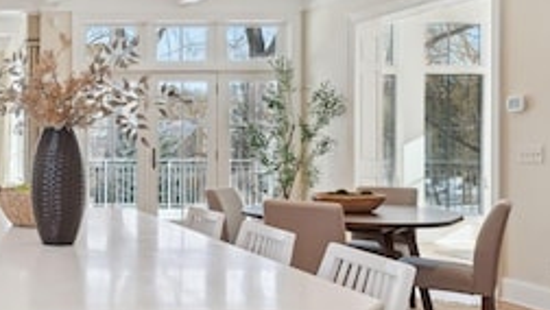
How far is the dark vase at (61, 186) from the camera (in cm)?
222.3
